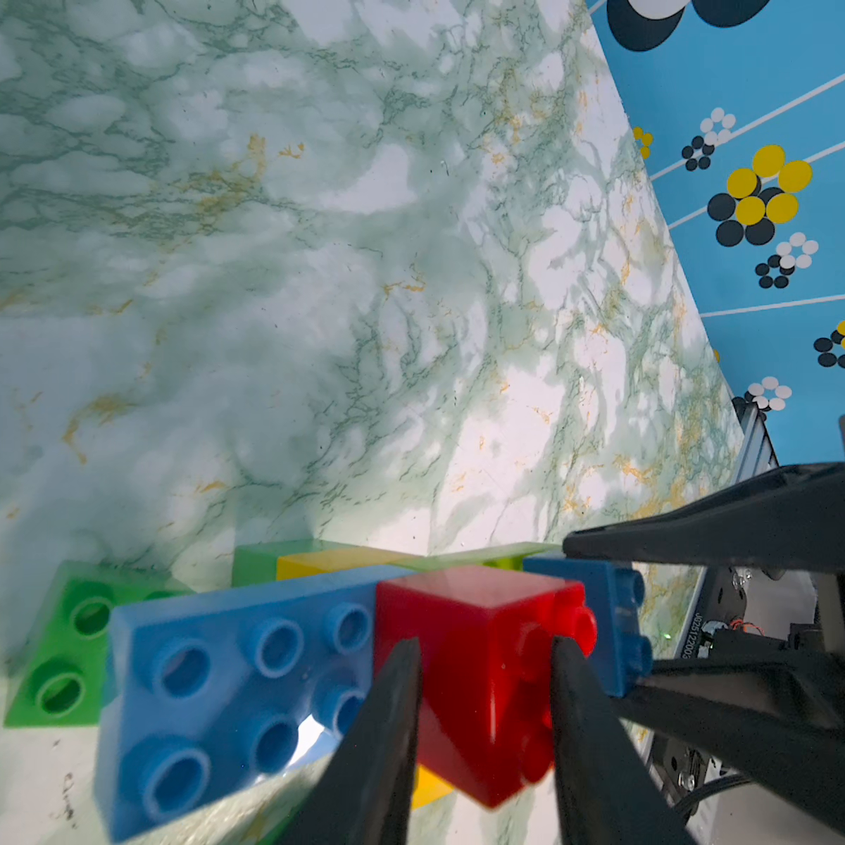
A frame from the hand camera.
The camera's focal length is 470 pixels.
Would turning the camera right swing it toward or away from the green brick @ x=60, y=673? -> Away from.
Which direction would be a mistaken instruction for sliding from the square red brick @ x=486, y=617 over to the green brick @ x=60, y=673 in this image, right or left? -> Right.
